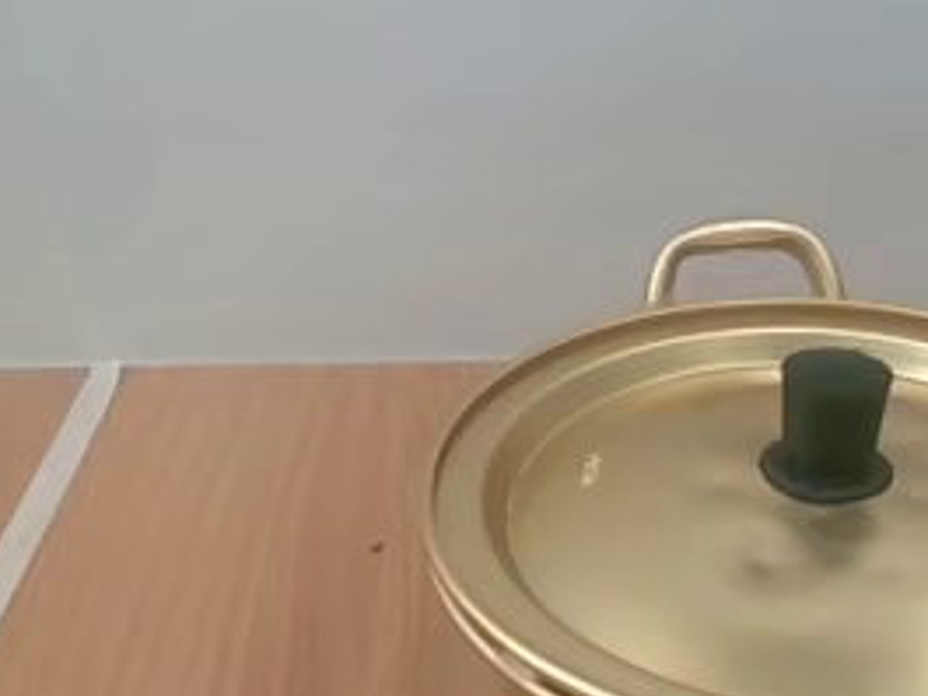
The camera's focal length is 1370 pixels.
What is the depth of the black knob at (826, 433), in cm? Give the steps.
Physical size ≈ 3.1 cm
Opposite edges: (826, 351), (826, 501)
Size in the image = 501 - 351 = 150 px
Depth = focal length * physical size / size in the image = 1370 * 3.1 / 150 = 28.3 cm
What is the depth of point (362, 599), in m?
0.378
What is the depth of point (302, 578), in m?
0.386
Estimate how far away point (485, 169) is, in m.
0.464
